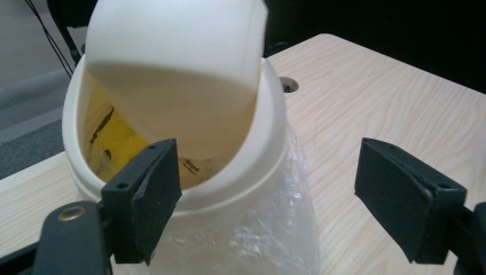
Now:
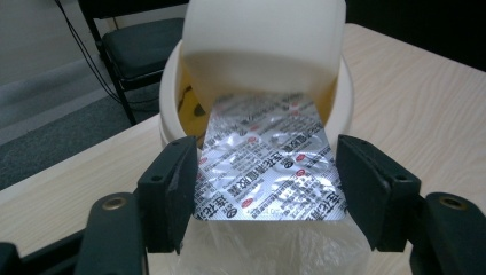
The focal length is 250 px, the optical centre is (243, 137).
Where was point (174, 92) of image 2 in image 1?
[78, 109]
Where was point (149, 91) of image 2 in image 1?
hidden
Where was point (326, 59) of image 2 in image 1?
[238, 71]
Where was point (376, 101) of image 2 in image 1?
[346, 112]
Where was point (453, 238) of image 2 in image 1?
on the gripper
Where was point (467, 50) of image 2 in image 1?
[441, 61]
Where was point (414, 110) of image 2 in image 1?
[384, 121]
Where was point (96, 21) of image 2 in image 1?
[70, 30]
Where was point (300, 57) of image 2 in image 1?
[207, 70]
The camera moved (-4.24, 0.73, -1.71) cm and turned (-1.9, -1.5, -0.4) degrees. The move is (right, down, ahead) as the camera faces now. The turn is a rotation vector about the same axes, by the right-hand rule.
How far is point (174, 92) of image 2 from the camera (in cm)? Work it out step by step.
Match in image 1: (78, 109)
Lens distortion: small
Corrected for the turn = (78, 109) rotated by (1.9, 1.5, 0.4) degrees = (87, 100)
Disparity in x = 87 - 174 = -87 px
Pixels from centre = 87 - 243 = -156 px
Depth = (focal length * move right - pixels from centre * move ahead) / disparity = (250 * (-4.24) - (-156) * (-1.71)) / (-87) = (-1060 - 266.76) / (-87) = -1326.76 / (-87) = 15.3 cm
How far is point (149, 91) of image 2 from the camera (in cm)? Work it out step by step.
Match in image 1: hidden, so can't triangulate
Depth ~ 130.3 cm
